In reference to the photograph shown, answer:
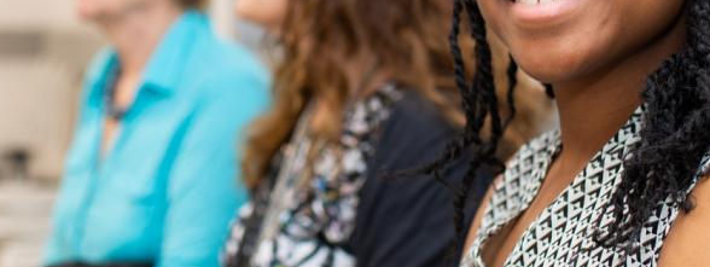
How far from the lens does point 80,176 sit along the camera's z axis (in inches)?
94.9

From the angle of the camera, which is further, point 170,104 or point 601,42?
point 170,104

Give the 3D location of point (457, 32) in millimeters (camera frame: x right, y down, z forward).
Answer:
(92, -92, 1219)

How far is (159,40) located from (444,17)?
35.6 inches

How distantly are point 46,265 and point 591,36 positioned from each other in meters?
1.64

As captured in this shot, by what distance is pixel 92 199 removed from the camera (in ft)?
7.68

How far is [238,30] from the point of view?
329cm

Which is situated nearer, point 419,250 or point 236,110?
point 419,250

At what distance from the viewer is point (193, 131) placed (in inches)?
85.5

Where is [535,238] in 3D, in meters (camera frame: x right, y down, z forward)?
(0.14, 0.08, 1.07)

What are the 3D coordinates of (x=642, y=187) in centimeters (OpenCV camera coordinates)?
(20, 4, 94)

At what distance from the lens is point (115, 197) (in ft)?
7.26

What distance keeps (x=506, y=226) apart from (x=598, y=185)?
0.18 m

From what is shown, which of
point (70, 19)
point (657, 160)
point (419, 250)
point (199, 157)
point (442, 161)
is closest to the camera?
point (657, 160)

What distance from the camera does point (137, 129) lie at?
2.26 meters

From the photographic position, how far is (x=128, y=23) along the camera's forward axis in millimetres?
2464

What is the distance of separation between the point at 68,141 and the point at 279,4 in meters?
3.74

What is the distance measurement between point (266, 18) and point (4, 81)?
23.4ft

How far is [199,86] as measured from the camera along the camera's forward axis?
2.24 metres

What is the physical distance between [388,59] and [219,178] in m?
0.52

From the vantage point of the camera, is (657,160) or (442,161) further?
(442,161)

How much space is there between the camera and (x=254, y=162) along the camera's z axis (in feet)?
6.24

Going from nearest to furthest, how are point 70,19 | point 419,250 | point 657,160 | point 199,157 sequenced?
point 657,160 < point 419,250 < point 199,157 < point 70,19
